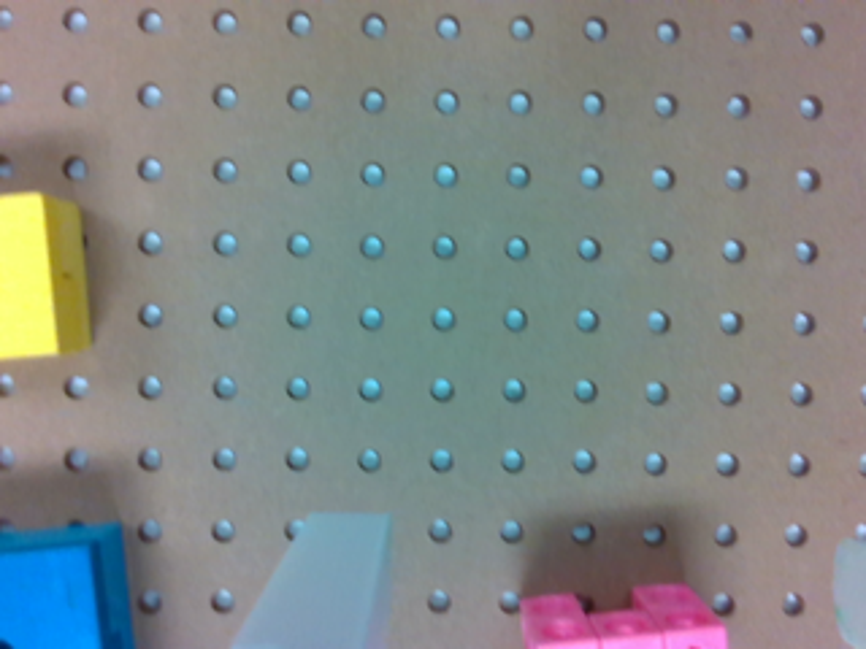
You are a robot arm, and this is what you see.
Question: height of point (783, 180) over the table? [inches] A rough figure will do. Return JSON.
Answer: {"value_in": 0}

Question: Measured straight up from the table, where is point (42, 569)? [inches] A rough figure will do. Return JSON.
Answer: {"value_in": 1}

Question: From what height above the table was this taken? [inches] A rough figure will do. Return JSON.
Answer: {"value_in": 11}

